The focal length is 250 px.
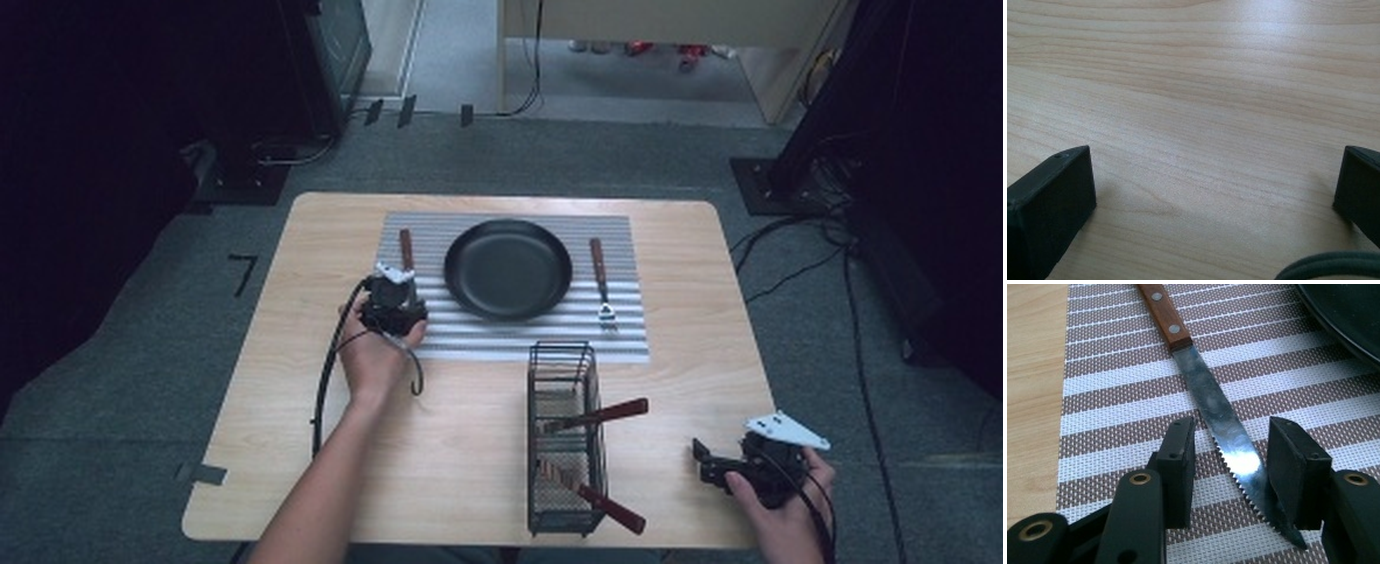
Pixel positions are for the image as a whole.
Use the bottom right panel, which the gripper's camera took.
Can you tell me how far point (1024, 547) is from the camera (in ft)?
0.17

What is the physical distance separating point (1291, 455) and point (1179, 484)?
0.03m

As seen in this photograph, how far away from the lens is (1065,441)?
12.4cm

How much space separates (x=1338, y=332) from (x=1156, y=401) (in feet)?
0.29

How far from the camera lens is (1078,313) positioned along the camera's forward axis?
0.16 m

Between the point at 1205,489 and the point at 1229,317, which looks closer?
the point at 1205,489

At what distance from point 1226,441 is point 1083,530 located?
0.216ft

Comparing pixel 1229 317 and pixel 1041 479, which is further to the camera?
pixel 1229 317

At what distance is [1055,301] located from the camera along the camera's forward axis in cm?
16.9

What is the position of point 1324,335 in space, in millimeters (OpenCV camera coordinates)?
(74, -50, 137)

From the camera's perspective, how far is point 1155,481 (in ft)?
0.22

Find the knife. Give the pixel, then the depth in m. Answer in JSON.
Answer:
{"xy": [1213, 408], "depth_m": 0.119}

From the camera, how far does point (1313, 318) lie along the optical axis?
0.14 meters

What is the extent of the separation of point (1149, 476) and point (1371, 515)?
5.3cm

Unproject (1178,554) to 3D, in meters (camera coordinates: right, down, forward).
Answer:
(-0.005, 0.050, 0.098)

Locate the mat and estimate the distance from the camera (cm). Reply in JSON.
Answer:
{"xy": [1107, 401], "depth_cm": 13.1}

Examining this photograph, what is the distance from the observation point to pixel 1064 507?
11.0 cm

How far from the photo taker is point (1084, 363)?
14.4 cm
